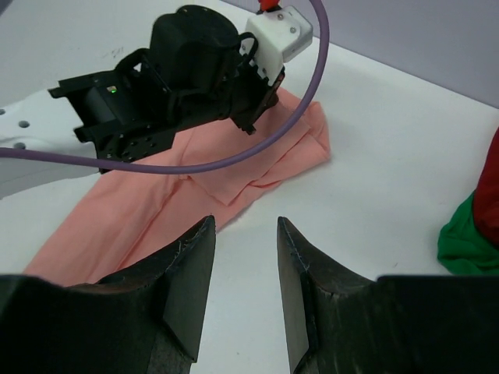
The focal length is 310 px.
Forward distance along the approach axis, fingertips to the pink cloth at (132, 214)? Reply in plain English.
Something like 17.6 cm.
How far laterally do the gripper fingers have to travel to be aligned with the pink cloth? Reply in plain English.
18.0 cm left, roughly.
